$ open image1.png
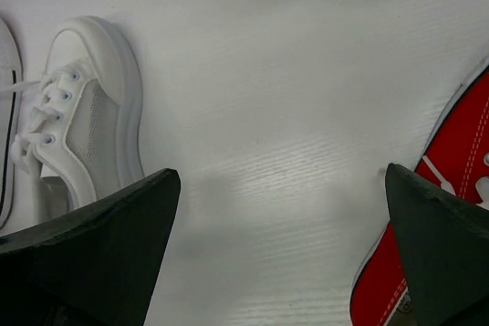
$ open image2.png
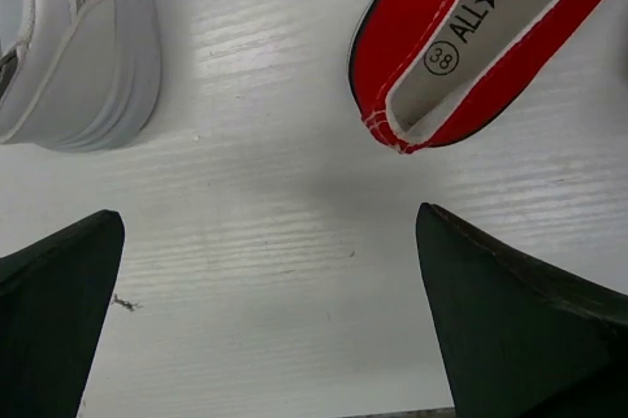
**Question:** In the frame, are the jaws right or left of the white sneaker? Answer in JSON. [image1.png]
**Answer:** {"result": "right"}

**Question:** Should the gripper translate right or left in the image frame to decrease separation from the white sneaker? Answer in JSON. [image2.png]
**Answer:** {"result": "left"}

